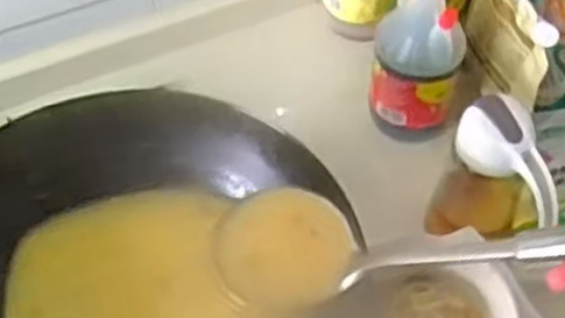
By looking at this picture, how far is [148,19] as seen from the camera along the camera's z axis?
3.308 feet

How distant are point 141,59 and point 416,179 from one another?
350 millimetres

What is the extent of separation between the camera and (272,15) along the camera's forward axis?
3.457 feet

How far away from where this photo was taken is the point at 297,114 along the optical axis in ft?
3.584

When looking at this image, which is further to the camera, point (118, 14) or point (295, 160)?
point (118, 14)

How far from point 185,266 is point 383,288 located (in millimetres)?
198

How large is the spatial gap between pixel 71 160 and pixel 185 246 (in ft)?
0.354

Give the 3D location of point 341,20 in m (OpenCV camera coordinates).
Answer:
(0.068, -0.159, 1.038)

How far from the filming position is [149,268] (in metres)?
0.709

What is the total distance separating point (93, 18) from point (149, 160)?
33.2cm

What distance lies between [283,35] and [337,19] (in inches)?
2.61

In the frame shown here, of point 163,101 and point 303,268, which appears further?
point 163,101

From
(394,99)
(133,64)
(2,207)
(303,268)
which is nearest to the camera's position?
(303,268)

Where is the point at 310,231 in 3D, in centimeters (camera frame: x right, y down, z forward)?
(2.0, 5.0, 63.0)

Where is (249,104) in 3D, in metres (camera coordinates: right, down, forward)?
(-0.038, -0.065, 1.074)

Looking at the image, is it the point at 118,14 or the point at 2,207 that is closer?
the point at 2,207

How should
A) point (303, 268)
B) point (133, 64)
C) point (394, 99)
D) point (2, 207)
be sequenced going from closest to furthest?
point (303, 268)
point (2, 207)
point (394, 99)
point (133, 64)

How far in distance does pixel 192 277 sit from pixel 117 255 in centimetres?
6.1

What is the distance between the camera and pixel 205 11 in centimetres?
103.0

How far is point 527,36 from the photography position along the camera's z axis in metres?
0.875

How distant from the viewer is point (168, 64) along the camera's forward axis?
1.032 m

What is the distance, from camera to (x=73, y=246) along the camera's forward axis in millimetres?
712

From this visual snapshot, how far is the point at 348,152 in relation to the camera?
3.592ft
